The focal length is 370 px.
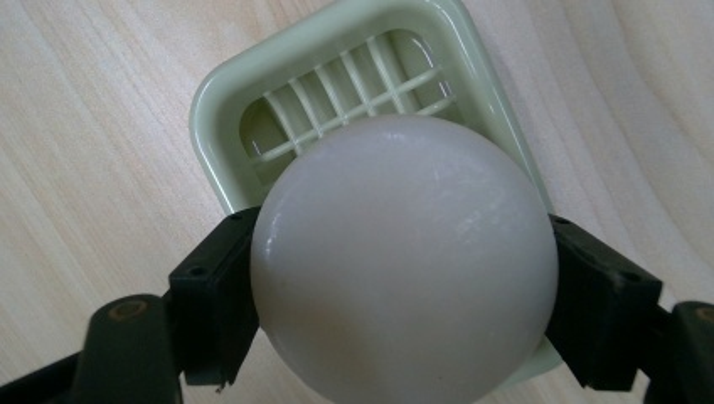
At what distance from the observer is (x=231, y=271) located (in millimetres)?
72

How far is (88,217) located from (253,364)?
0.088m

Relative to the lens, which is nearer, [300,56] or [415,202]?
[415,202]

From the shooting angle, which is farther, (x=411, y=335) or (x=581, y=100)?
(x=581, y=100)

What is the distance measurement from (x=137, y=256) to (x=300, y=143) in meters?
0.084

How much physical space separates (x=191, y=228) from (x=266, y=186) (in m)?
0.046

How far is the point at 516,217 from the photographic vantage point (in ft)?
0.234

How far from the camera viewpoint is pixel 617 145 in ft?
0.418

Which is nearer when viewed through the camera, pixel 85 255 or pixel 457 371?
pixel 457 371

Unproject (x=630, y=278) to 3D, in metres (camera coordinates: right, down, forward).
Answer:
(0.050, 0.014, 0.066)

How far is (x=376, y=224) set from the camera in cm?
7.2

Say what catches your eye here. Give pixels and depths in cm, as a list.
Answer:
- pale green tray (219, 93): 10.2 cm
- white ball (404, 260): 7.2 cm

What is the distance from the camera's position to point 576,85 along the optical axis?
125 mm

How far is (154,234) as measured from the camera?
0.471 ft

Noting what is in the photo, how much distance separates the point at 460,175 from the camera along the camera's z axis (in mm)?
71

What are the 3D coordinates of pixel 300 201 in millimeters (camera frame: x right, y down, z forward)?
(-11, 0, 73)

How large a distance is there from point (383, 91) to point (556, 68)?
0.062 meters

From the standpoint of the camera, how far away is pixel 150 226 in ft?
0.469
